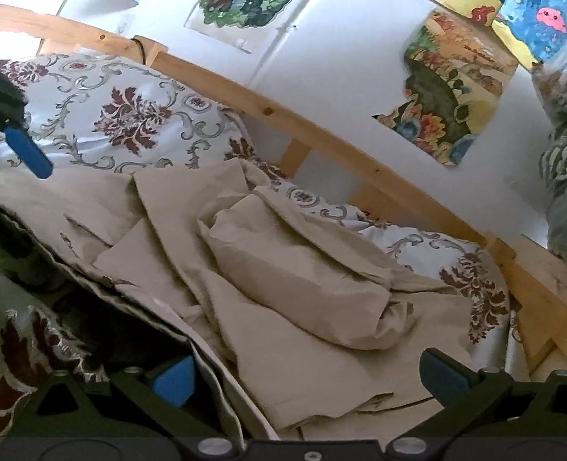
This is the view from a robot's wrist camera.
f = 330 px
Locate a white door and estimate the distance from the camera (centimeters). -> no white door in view
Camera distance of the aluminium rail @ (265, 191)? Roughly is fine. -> not found
